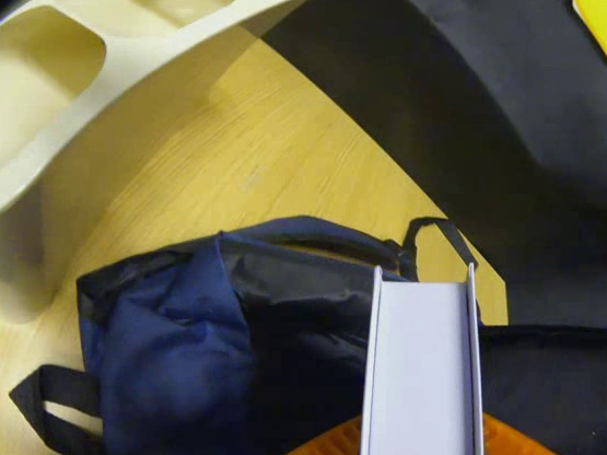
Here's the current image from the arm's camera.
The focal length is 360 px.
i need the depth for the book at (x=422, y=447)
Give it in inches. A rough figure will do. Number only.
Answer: 3
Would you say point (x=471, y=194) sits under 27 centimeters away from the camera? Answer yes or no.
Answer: No.
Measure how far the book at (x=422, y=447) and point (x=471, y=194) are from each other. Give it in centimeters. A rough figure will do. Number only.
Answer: 44
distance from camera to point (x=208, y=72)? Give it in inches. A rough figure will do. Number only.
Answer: 13
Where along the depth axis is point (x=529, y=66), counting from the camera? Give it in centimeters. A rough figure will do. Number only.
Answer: 29
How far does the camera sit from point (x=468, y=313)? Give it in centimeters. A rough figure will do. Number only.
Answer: 11
